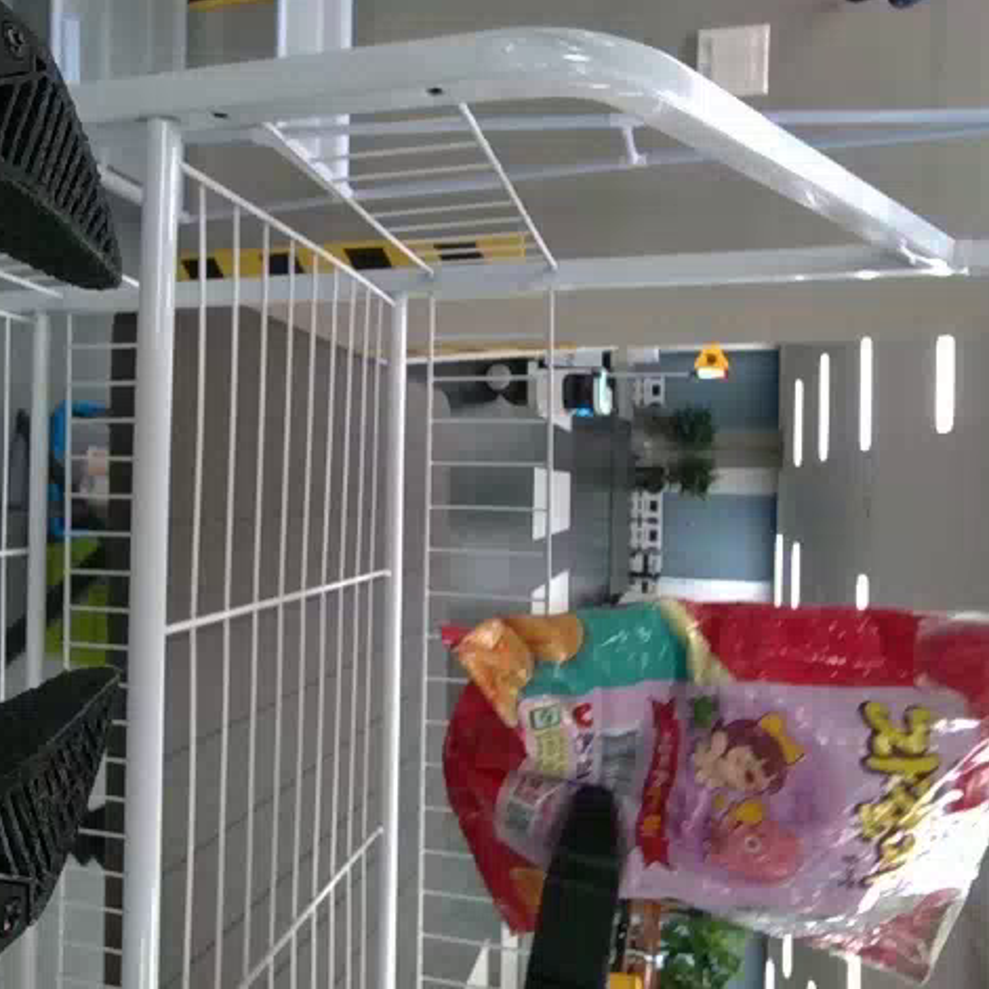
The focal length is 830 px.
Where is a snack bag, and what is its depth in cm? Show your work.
Pixel: (756, 771)
Endpoints: (746, 927), (757, 605)
Size in pixels = √((757 - 746)² + (927 - 605)²) = 322 px
Physical size ≈ 12.3 cm
Distance = focal length · physical size / size in pixels = 830 · 12.3 / 322 = 31.7 cm
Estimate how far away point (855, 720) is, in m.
0.296
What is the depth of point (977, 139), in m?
1.316
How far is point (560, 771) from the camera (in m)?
0.319
